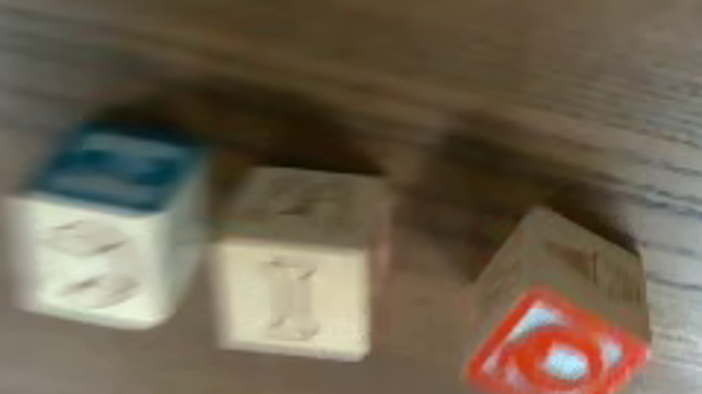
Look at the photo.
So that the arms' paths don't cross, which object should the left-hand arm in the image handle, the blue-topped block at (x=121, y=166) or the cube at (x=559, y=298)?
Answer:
the blue-topped block
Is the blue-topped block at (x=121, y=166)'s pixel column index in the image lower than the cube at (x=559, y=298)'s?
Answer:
yes
